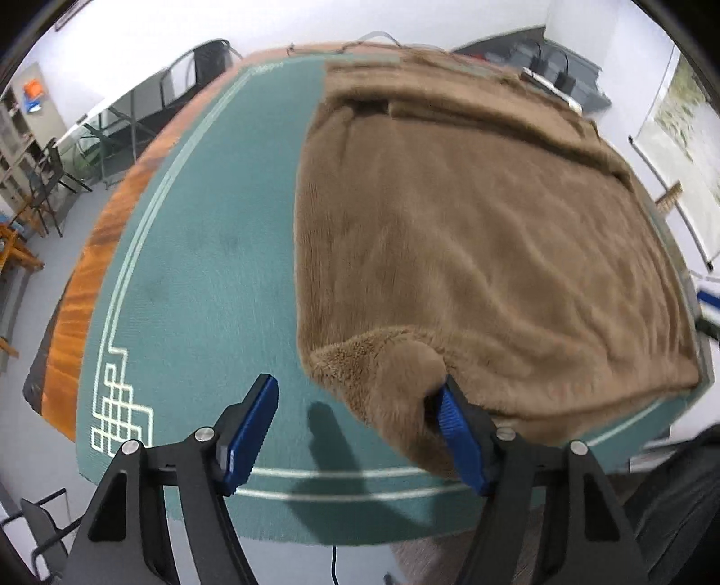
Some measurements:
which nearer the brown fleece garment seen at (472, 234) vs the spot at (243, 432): The spot at (243, 432)
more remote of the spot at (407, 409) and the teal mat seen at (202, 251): The teal mat seen at (202, 251)
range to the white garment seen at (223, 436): Not visible
